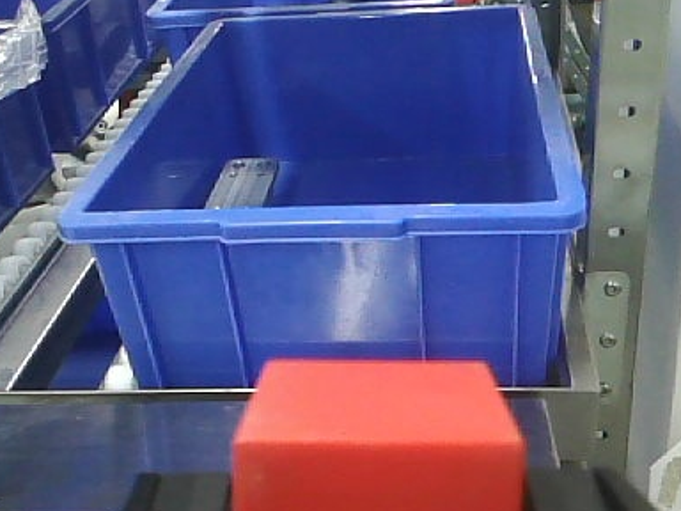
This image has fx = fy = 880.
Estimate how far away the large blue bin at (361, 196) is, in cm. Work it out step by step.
Real size: about 34.3 cm
Edges: (75, 198), (584, 195)
Size in pixels = sqrt((584 - 75)^2 + (198 - 195)^2) = 509 px
Depth = focal length * real size / size in pixels = 880 * 34.3 / 509 = 59.3 cm
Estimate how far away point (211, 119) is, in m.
0.879
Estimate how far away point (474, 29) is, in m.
0.904
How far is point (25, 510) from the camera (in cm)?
54.0
